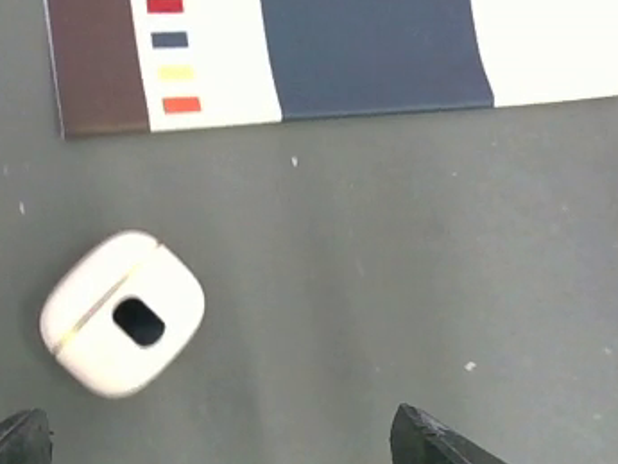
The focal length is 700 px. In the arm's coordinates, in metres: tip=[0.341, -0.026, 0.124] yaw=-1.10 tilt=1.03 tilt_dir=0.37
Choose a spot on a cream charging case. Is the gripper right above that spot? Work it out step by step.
Cream charging case: pixel (122, 314)
Where the gripper would land: (172, 434)
Error right in the image ≈ -0.019 m
Error up in the image ≈ 0.039 m
Image right, in the arm's axes = (cos(yaw), sin(yaw)) = (cos(-1.10), sin(-1.10)) = (0.454, -0.891)
Image up, in the arm's axes = (-sin(yaw), cos(yaw)) = (0.891, 0.454)
Move = error right × image right + error up × image up = -0.019 × (0.454, -0.891) + 0.039 × (0.891, 0.454) = (0.026, 0.035) m
Target = tip + move = (0.341, -0.026) + (0.026, 0.035) = (0.367, 0.009) m
Distance to move = √(0.026² + 0.035²) = 0.044 m
Lined up (within 0.02 m)? 0.044 ≥ 0.02, so no
